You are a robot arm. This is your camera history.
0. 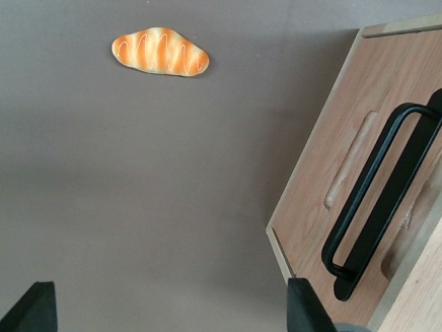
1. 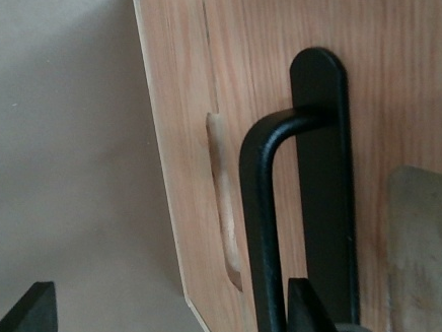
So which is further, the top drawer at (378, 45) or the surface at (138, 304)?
surface at (138, 304)
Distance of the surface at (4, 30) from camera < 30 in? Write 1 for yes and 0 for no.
1
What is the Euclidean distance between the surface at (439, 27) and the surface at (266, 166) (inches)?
2.5
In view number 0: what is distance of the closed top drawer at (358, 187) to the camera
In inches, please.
14.3
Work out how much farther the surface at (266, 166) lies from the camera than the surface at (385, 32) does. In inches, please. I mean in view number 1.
0.8
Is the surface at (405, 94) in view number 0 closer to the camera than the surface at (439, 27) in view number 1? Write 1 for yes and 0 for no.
0
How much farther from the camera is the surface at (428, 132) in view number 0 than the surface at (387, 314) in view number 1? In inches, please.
7.2
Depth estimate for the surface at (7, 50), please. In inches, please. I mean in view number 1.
12.3
